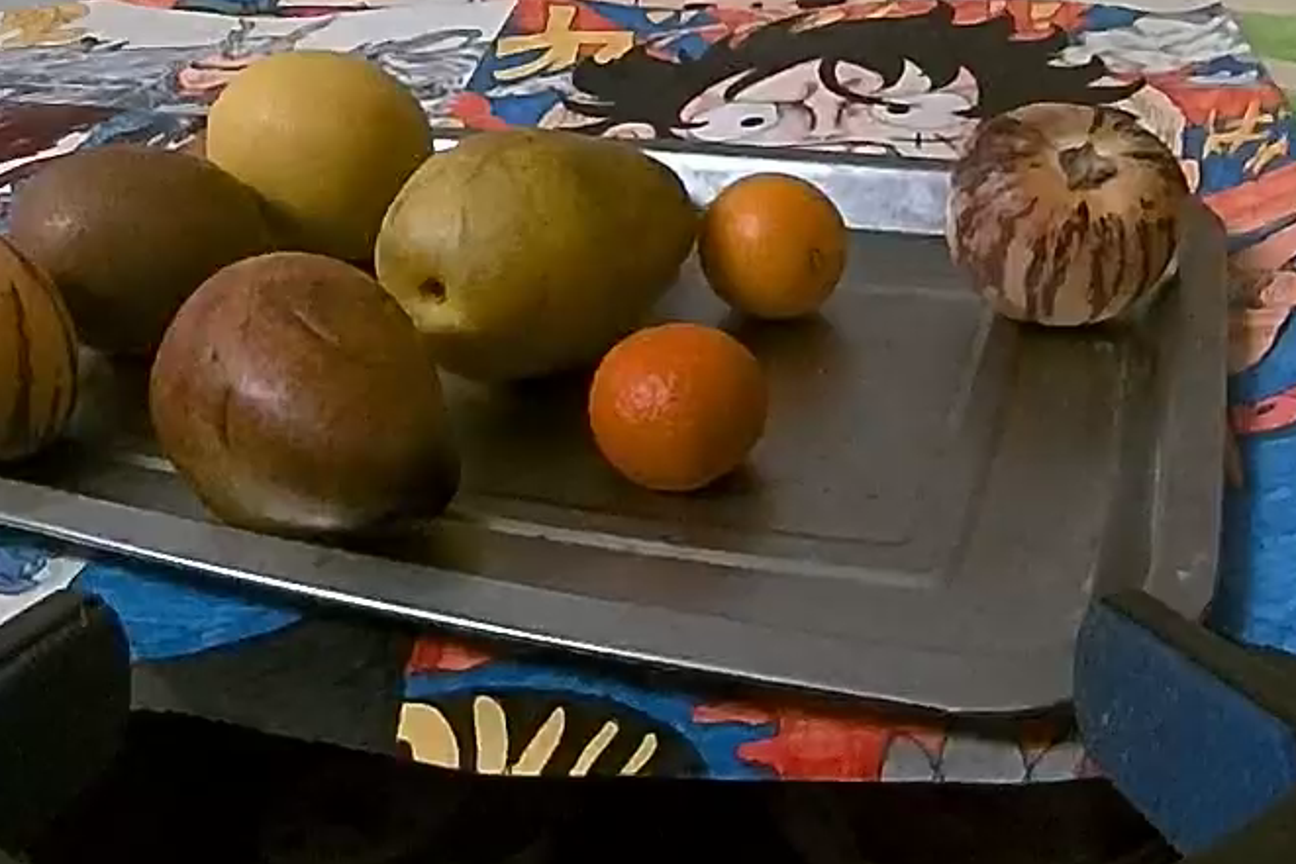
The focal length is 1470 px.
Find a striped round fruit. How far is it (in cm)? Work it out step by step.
Position in the image: (1067, 210)
Edges: (1050, 328), (1082, 105)
Span in pixels = √((1082 - 1050)² + (328 - 105)²) = 225 px
Physical span ≈ 4.9 cm
Distance = focal length × physical span / span in pixels = 1470 × 4.9 / 225 = 32.0 cm
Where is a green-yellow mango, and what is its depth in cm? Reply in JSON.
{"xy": [532, 249], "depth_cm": 29.5}
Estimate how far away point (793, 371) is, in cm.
31.7
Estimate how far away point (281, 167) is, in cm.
36.1
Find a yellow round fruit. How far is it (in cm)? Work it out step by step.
Position in the image: (316, 151)
Edges: (271, 218), (362, 57)
Span in pixels = √((362 - 271)² + (218 - 57)²) = 185 px
Physical span ≈ 4.8 cm
Distance = focal length × physical span / span in pixels = 1470 × 4.8 / 185 = 38.1 cm
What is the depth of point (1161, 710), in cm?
10.4
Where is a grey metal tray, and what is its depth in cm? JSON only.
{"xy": [979, 529], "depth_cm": 26.0}
